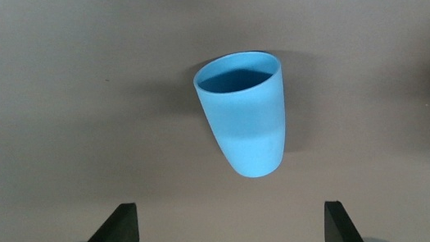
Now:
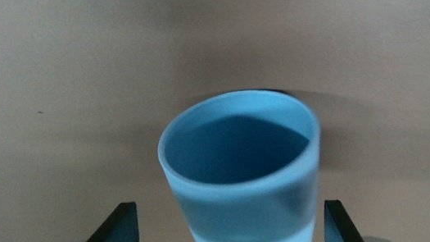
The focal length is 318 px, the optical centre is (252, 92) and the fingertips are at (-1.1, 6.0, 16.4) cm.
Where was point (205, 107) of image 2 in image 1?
[215, 63]
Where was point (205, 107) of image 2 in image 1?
[215, 64]
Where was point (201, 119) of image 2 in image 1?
[213, 72]
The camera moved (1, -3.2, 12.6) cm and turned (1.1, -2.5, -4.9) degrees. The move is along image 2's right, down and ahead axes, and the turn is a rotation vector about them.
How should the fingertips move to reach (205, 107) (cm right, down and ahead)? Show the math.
Same point in image 1: (215, 63)
Lens distortion: small
Corrected for the turn = (215, 63) rotated by (-1.1, 2.5, 4.9) degrees = (231, 67)
Disparity in y = 67 - 107 = -40 px
Pixels from centre = 67 - 92 = -25 px
Depth = (focal length * move down - pixels from centre * move ahead) / disparity = (318 * (-3.2) - (-25) * 12.6) / (-40) = (-1017.6 - (-315)) / (-40) = -702.6 / (-40) = 17.6 cm
Right of the camera = (x - centre x) * depth / focal length = (205 - 252) * 17.6 / 318 = -2.6 cm
Down from the camera = (y - centre y) * depth / focal length = (107 - 92) * 17.6 / 318 = 0.8 cm
From the fingertips = (right, down, depth) - fingertips = (-2.6, 0.8, 17.6) - (-1.1, 6.0, 16.4) = (-1.5, -5.2, 1.2) cm
Between the fingers? no
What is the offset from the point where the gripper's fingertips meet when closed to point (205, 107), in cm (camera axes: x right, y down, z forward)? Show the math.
Same point in image 1: (215, 64)
Lens distortion: small
Corrected for the turn = (215, 64) rotated by (-1.1, 2.5, 4.9) degrees = (231, 68)
Disparity in y = 68 - 107 = -39 px
Pixels from centre = 68 - 92 = -24 px
Depth = (focal length * move down - pixels from centre * move ahead) / disparity = (318 * (-3.2) - (-24) * 12.6) / (-39) = (-1017.6 - (-302.4)) / (-39) = -715.2 / (-39) = 18.3 cm
Right of the camera = (x - centre x) * depth / focal length = (205 - 252) * 18.3 / 318 = -2.7 cm
Down from the camera = (y - centre y) * depth / focal length = (107 - 92) * 18.3 / 318 = 0.9 cm
From the fingertips = (right, down, depth) - fingertips = (-2.7, 0.9, 18.3) - (-1.1, 6.0, 16.4) = (-1.6, -5.1, 1.9) cm
Between the fingers? no
